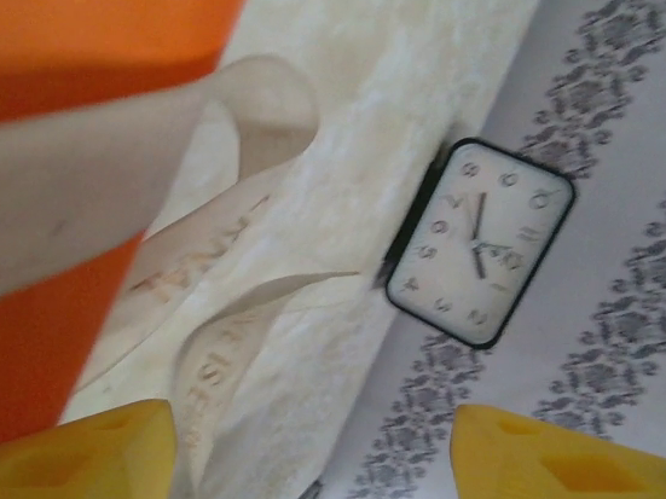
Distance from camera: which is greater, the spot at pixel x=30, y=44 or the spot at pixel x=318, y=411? the spot at pixel x=318, y=411
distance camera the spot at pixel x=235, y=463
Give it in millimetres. 311 mm
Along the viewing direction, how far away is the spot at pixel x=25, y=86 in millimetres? 95 mm
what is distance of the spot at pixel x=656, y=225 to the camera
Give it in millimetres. 442 mm
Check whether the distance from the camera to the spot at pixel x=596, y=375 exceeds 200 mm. yes
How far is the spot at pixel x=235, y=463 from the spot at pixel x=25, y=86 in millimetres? 279 mm
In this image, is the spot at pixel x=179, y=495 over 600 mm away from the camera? no
